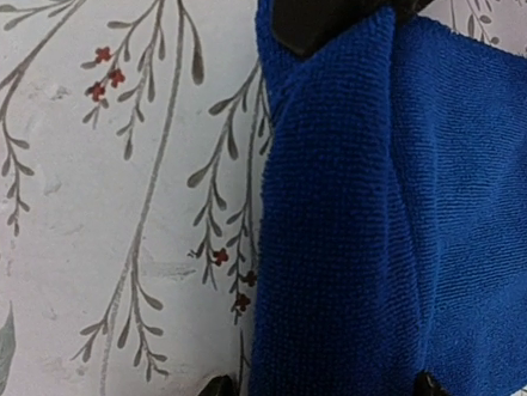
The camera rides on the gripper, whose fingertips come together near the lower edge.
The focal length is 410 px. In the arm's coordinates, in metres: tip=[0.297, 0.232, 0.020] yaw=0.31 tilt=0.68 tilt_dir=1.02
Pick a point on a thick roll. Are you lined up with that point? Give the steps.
Thick roll: pixel (332, 236)
Where the gripper would land if it went straight down: (321, 393)
Offset right in the picture ≈ -0.006 m, ignoring height (the point only appears right of the landing spot because of the viewpoint)
Offset up in the picture ≈ 0.043 m
Picture right, in the arm's axes = (cos(yaw), sin(yaw)) = (cos(0.31), sin(0.31)) = (0.952, 0.305)
Picture up, in the arm's axes = (-sin(yaw), cos(yaw)) = (-0.305, 0.952)
Move = offset right × picture right + offset up × picture up = -0.006 × (0.952, 0.305) + 0.043 × (-0.305, 0.952) = (-0.019, 0.039) m
Target = tip + move = (0.297, 0.232) + (-0.019, 0.039) = (0.278, 0.271) m
Length of the move = √((-0.019)² + 0.039²) = 0.043 m
Lined up (within 0.02 m)? 0.043 ≥ 0.02, so no
